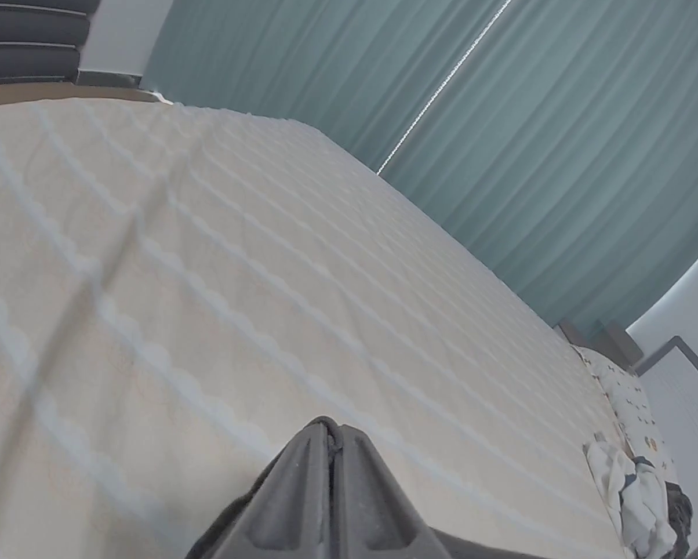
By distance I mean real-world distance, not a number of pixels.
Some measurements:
<question>For the log: distance between the spot at (111, 80) and the spot at (337, 355)? No need to be exact. Tell me briefly.</question>
<answer>Roughly 2223 millimetres in a straight line.</answer>
<question>For the log: distance between the spot at (111, 470) and the spot at (534, 344)? No need to be exact. Tell me briefly.</question>
<answer>Roughly 982 millimetres in a straight line.</answer>
<question>For the log: distance between the spot at (146, 93) and the spot at (313, 12)? No need to be exact. Tell me briefly.</question>
<answer>Roughly 1201 millimetres in a straight line.</answer>
<question>I wonder if the spot at (534, 344) is further away from the camera than the spot at (111, 470).</question>
<answer>Yes.</answer>
